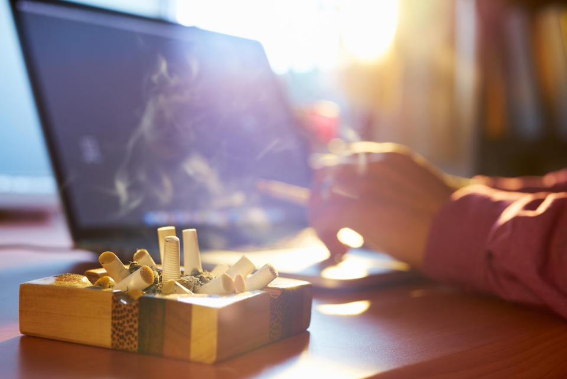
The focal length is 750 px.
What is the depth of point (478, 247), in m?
0.496
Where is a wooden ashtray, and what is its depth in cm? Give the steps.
Position in the image: (163, 318)
Edge pixels: (19, 314), (308, 321)
Size in the image = √((308 - 19)² + (321 - 314)²) = 289 px
True size ≈ 12.6 cm
Distance = focal length · true size / size in the image = 750 · 12.6 / 289 = 32.7 cm
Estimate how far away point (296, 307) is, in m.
0.361
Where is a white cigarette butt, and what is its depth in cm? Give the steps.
Position in the image: (170, 259)
Edge pixels: (169, 279), (172, 235)
Size in the image = √((172 - 169)² + (279 - 235)²) = 44 px
True size ≈ 2.1 cm
Distance = focal length · true size / size in the image = 750 · 2.1 / 44 = 35.8 cm
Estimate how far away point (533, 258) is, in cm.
45.4
